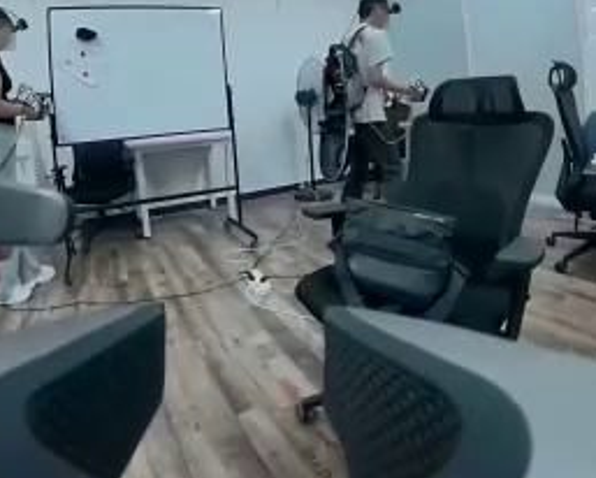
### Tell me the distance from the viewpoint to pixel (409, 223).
I'd say 0.96 m.

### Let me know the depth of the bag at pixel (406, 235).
About 0.96 m from the camera.

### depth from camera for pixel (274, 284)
2.07 m or so.

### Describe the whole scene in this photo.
The photo shows a room with a wood-look floor, pale walls, and several dark office chairs. Two people wearing caps stand toward the back, on either side of a whiteboard on a stand, each holding a device. Cables run across the floor, and two dark gripper jaws fill the lower part of the view.

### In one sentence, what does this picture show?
It shows an office-like room seen from behind a gripper, with black chairs, a whiteboard and two people standing in the background.

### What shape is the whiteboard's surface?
Rectangular

